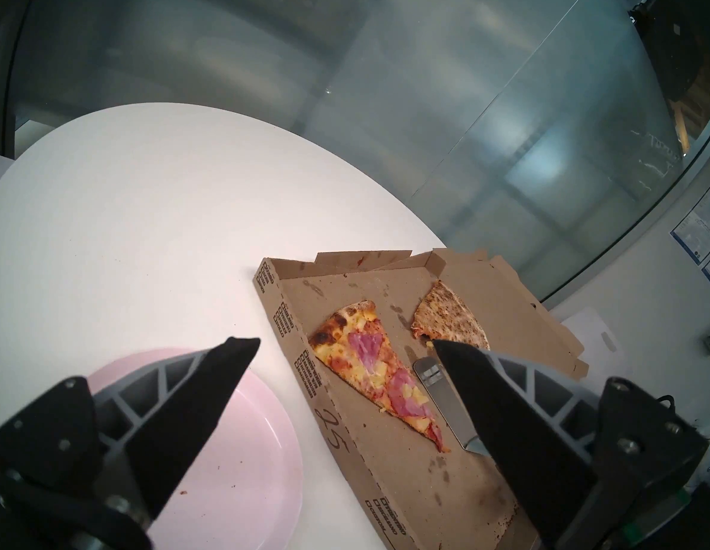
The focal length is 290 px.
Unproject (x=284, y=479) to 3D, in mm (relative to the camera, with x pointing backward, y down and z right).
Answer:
(-219, 166, -56)

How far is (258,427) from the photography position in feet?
0.78

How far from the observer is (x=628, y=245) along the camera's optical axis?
1443 mm

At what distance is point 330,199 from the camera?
0.60 metres

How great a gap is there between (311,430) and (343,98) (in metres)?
0.83

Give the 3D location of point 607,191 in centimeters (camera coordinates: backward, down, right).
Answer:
(-120.0, -38.6, 119.3)

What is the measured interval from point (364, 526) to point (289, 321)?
0.20 m

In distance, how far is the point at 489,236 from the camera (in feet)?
4.21

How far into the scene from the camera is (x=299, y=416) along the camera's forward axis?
273 millimetres

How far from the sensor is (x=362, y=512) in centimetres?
24.2

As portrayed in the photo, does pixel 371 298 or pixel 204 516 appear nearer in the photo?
pixel 204 516

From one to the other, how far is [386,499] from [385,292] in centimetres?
31.5

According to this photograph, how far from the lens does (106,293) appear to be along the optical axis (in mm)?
233

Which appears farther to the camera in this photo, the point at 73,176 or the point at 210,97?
the point at 210,97

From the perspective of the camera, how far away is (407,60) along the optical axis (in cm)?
72.9

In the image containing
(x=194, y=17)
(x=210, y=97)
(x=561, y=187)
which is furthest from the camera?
(x=561, y=187)

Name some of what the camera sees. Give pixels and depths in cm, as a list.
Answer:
- pizza slice [377,374]: 34.7 cm
- metal spatula [440,392]: 40.4 cm
- pink plate [236,470]: 20.8 cm

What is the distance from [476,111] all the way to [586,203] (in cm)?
81.2
